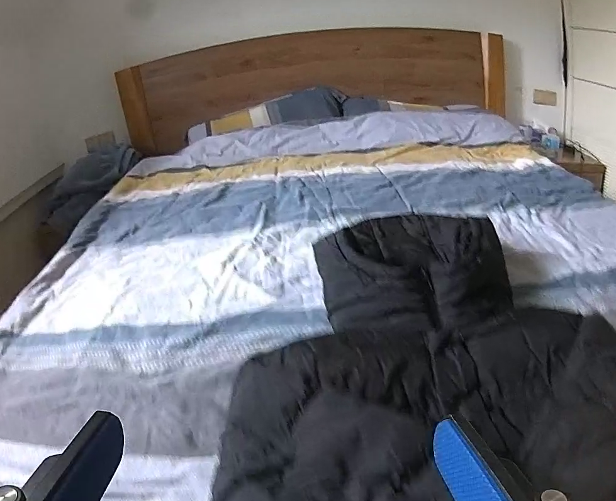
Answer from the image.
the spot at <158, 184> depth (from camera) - 1.29 m
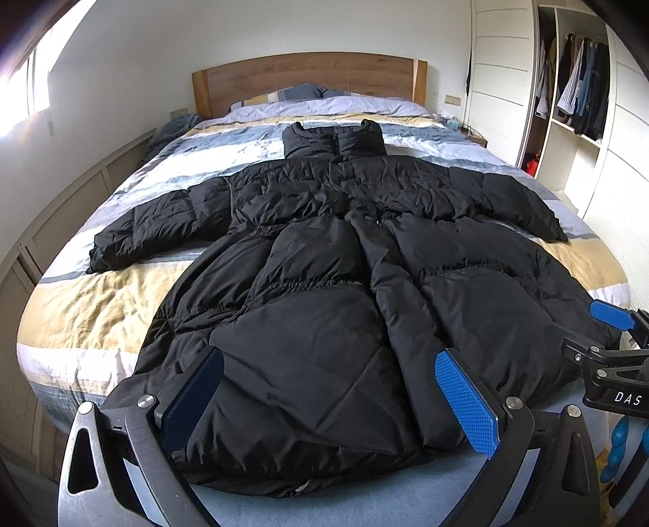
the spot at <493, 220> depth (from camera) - 0.45 m
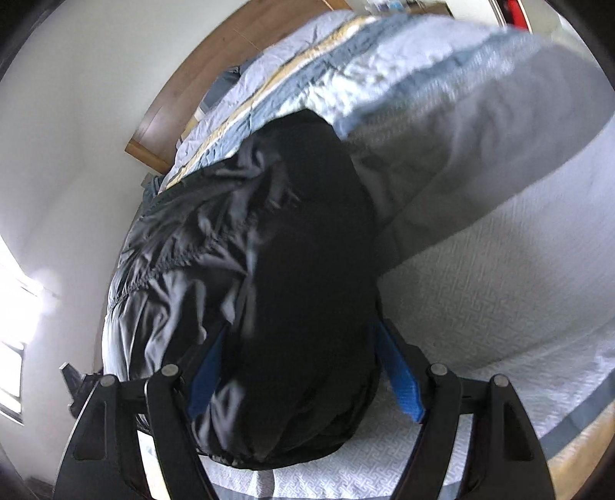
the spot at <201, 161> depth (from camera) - 0.87 m
